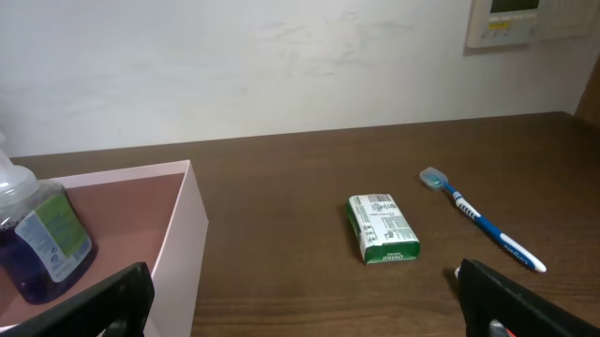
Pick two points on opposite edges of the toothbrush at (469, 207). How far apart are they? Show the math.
True size ~ 18.7 cm
Edge pixels: (424, 170), (546, 271)
Apparent size = sqrt((546 - 424)**2 + (271 - 170)**2) = 158 px
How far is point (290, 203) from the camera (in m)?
0.42
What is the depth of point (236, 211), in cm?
41.1
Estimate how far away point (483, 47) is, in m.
0.57
